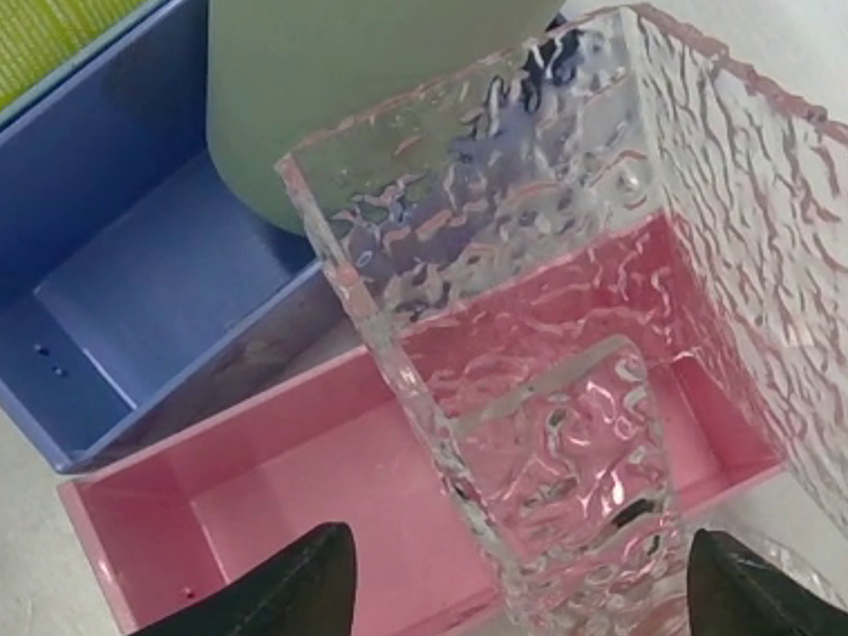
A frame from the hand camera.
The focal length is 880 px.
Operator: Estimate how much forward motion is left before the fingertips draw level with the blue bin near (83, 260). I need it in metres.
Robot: around 0.140 metres
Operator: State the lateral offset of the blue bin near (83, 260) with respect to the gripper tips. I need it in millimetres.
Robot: 139 millimetres left
